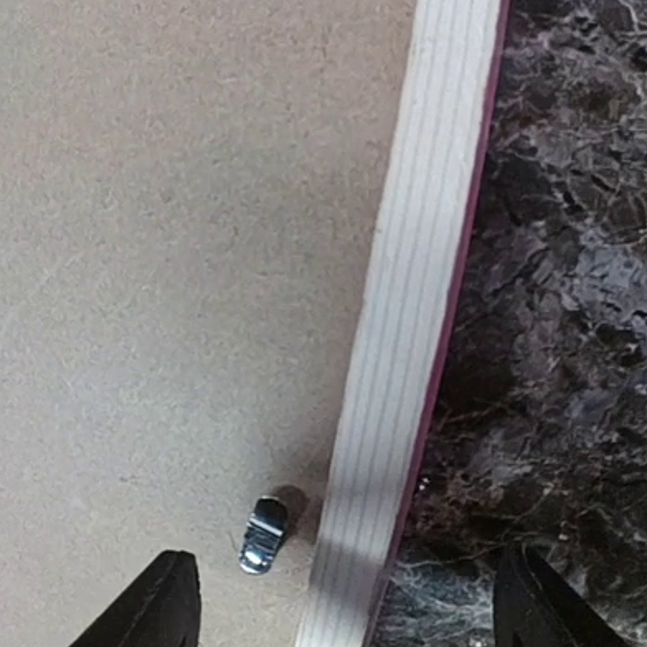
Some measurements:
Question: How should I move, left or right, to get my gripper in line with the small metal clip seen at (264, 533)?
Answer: left

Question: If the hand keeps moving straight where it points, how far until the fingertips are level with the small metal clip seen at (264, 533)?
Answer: roughly 0.6 in

